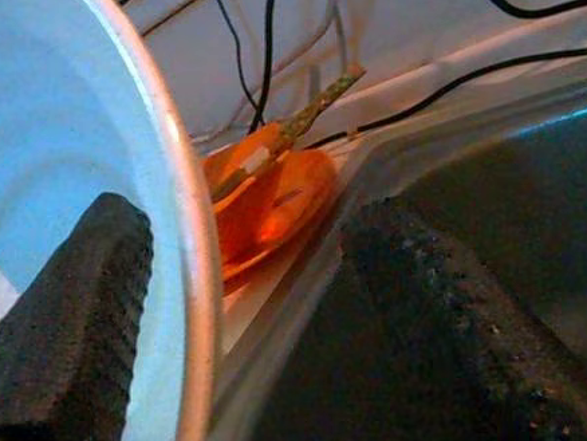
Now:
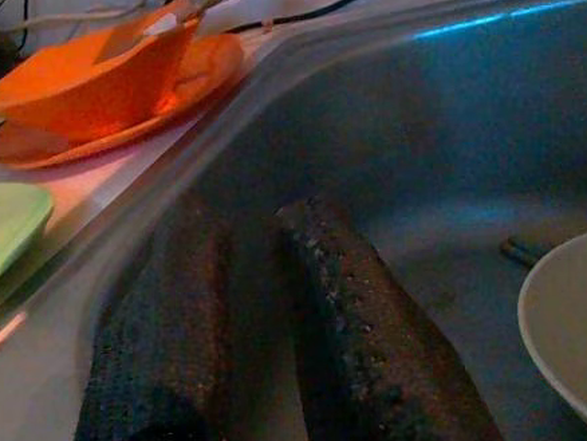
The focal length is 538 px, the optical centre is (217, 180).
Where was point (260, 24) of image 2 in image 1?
[345, 133]
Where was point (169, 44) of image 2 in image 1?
[265, 178]
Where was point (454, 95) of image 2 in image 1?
[564, 188]
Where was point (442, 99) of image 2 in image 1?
[551, 194]
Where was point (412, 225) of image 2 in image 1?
hidden
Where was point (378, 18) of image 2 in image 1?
[466, 118]
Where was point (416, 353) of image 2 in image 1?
on the gripper
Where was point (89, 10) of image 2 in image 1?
hidden
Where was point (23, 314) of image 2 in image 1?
out of view
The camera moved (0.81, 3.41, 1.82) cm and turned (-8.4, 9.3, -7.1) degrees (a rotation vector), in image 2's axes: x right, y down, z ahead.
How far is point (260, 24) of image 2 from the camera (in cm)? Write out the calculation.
Match in image 1: (345, 133)
Lens distortion: small
With the camera's turn undone = (345, 133) rotated by (8.4, -9.3, 7.1) degrees = (267, 65)
Parallax in y = 65 - 24 = 41 px
Pixels from centre = 65 - 180 = -115 px
Depth = (focal length * move down - pixels from centre * move ahead) / parallax = (538 * 3.41 - (-115) * 1.82) / 41 = (1834.58 - (-209.3)) / 41 = 2043.88 / 41 = 49.9 cm
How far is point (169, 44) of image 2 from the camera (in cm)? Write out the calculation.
Match in image 1: (265, 178)
Lens distortion: small
With the camera's turn undone = (265, 178) rotated by (8.4, -9.3, 7.1) degrees = (182, 99)
Parallax in y = 99 - 44 = 55 px
Pixels from centre = 99 - 180 = -81 px
Depth = (focal length * move down - pixels from centre * move ahead) / parallax = (538 * 3.41 - (-81) * 1.82) / 55 = (1834.58 - (-147.42)) / 55 = 1982 / 55 = 36.0 cm
